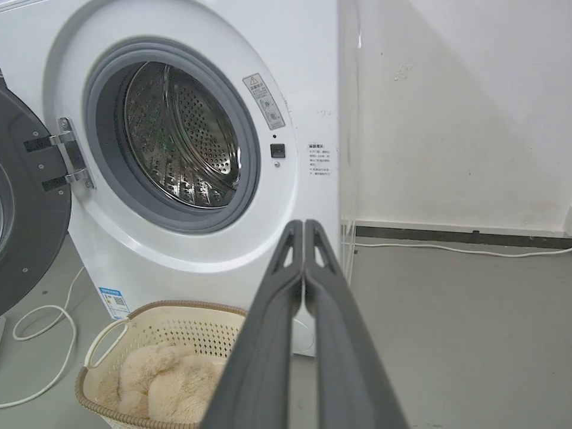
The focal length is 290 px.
Do you think point column 429, row 176 or point column 246, row 183 is closer to the camera? -> point column 246, row 183
What's the camera's distance to point column 146, row 74? (Unit: centimetres) Leave out the unit. -> 57.4
What is the Euclidean distance between point column 85, row 163 and point column 416, row 325? (Unit: centimetres) Leave out the unit. -> 82.4
camera to point column 518, row 414 longer than camera to point column 416, row 325? Return a boolean. -> false
What's the distance from my viewpoint to point column 85, row 163? (Unit: centimetres) Leave out the unit. -> 58.0
